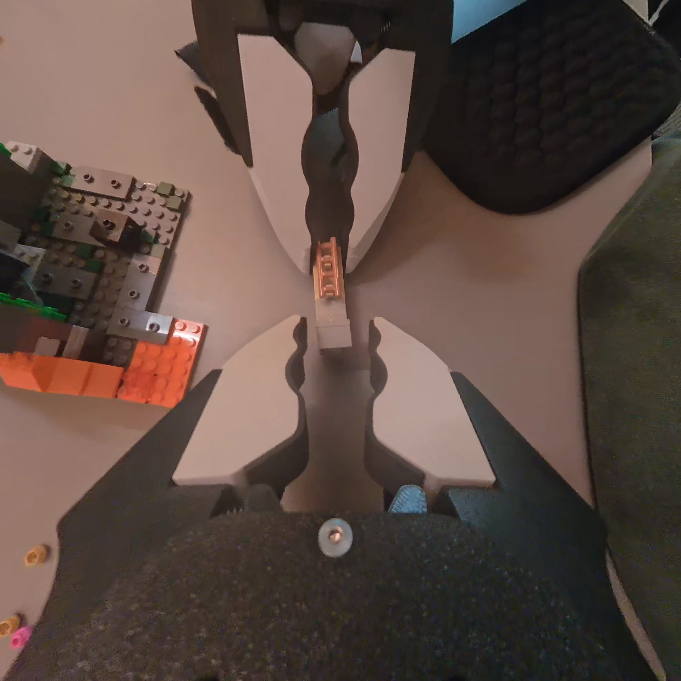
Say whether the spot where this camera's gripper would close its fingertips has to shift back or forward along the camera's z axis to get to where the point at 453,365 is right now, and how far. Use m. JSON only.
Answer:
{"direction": "forward", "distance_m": 0.024}

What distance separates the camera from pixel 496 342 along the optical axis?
172 millimetres

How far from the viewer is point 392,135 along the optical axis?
12.4 cm

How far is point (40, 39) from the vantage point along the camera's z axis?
0.196m

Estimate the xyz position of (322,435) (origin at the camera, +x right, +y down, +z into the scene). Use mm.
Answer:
(-10, 52, 158)

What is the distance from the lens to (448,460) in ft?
0.218

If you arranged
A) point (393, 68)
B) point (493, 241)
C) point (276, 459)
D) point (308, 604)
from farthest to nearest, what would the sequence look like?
point (493, 241), point (393, 68), point (276, 459), point (308, 604)

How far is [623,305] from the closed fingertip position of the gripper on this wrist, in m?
0.147

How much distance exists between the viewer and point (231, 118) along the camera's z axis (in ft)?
0.372

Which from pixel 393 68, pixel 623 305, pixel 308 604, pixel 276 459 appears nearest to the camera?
pixel 308 604

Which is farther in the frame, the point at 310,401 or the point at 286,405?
the point at 310,401

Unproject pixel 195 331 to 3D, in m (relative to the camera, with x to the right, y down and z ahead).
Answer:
(-0.081, -0.005, 0.159)

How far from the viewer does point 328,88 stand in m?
0.143

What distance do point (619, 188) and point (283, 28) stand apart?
0.230 m

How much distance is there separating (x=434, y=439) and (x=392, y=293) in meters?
0.117

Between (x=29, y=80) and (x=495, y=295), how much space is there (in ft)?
1.099

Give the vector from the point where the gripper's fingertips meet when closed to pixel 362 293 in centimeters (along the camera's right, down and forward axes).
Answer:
(1.5, -1.9, 3.0)

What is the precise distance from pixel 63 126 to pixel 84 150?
24 millimetres

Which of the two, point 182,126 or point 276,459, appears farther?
point 182,126

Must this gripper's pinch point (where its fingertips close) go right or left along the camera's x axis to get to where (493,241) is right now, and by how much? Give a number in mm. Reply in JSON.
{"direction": "right", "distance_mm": 100}

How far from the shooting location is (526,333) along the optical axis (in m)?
0.174

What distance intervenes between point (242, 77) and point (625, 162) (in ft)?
0.830

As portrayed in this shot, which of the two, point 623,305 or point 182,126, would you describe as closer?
point 623,305

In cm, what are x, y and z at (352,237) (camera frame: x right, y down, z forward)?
(0.6, -5.2, 14.4)

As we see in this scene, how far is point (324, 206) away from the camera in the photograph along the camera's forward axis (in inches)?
7.21

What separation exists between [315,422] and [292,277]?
8.6 cm

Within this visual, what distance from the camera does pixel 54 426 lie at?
0.152 m
